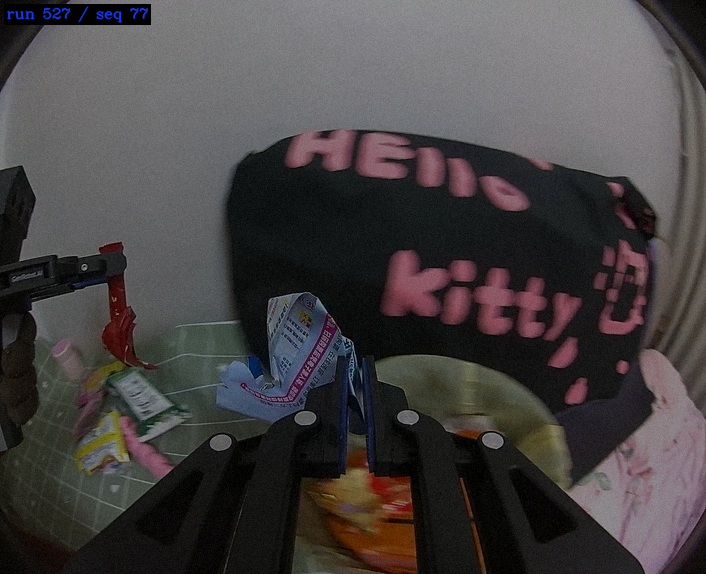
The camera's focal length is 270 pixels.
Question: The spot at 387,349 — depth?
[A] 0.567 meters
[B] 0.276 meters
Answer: B

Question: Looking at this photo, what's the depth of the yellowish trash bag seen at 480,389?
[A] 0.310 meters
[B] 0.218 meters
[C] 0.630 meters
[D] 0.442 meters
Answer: B

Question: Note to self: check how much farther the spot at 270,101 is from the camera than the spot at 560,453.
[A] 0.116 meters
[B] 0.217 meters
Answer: A

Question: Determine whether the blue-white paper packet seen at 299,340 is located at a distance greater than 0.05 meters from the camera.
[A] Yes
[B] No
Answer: A

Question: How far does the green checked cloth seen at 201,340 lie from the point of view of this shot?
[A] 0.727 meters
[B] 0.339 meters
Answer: B

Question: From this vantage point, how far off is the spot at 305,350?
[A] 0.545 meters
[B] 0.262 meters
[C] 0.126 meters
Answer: C

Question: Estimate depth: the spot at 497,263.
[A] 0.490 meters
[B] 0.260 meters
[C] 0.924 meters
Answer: B

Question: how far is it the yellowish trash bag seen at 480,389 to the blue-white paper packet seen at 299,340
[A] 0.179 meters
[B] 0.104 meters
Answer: A

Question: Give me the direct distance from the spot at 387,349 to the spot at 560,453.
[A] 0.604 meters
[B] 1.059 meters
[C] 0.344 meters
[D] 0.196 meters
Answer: D

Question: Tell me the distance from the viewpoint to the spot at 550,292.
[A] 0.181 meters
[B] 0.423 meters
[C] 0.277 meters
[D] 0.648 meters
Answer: C

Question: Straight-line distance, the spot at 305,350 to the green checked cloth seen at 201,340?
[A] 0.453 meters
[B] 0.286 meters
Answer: B

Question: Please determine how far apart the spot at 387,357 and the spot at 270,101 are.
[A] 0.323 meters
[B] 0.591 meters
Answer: A

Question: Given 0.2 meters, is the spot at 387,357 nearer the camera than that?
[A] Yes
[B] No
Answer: B

